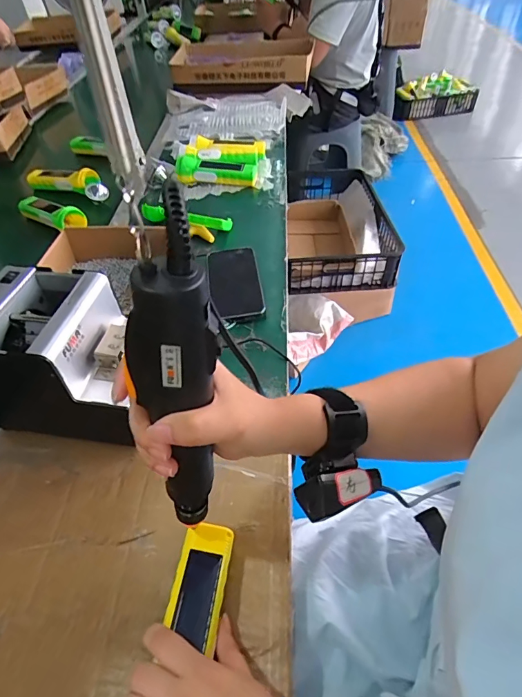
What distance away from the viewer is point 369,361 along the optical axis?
65.13 inches

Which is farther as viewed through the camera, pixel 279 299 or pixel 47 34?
pixel 47 34

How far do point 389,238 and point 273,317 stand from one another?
888 mm

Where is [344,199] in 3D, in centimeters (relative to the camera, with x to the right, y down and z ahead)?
(32.9, -58.9, 167.5)

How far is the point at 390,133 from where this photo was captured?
2298 millimetres

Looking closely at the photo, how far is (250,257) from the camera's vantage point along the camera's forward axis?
26.47 inches

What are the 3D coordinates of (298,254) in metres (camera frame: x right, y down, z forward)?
(0.137, -0.344, 1.543)

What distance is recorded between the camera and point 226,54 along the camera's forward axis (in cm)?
134.3

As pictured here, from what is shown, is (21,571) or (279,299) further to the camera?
(279,299)

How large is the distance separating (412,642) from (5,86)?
1305 millimetres

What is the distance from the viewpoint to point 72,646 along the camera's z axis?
34.5cm

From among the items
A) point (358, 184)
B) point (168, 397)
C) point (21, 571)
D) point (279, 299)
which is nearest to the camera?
point (168, 397)

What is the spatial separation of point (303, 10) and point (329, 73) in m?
0.308

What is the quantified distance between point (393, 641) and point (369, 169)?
2175 millimetres

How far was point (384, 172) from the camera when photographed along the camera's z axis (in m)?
2.263

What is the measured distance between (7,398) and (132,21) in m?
2.374

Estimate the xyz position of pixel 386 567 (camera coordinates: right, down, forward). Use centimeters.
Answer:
(12.3, 21.4, 41.5)

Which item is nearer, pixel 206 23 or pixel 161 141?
pixel 161 141

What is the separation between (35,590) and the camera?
374 mm

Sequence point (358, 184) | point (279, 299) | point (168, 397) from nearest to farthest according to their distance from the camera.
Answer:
point (168, 397) < point (279, 299) < point (358, 184)

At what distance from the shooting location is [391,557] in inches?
16.65

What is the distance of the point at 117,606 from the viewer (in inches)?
14.30

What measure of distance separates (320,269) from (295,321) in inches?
8.32
